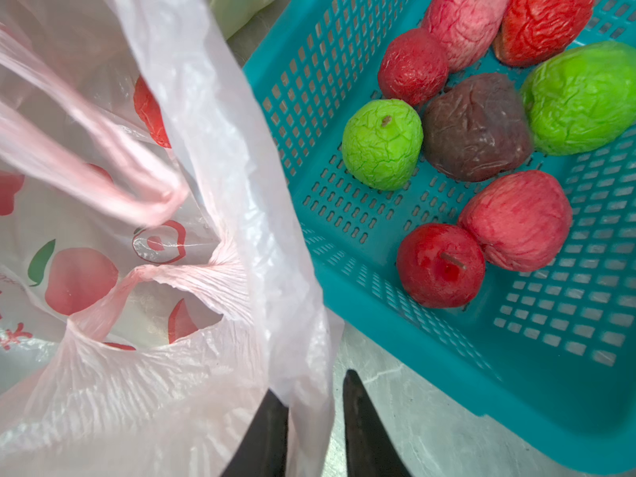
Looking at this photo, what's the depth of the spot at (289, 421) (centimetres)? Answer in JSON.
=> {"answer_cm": 7.8}
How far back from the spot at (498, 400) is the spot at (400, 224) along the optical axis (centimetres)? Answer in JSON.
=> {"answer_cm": 11.7}
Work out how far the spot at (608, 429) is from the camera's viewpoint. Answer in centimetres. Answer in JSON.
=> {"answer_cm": 12.4}
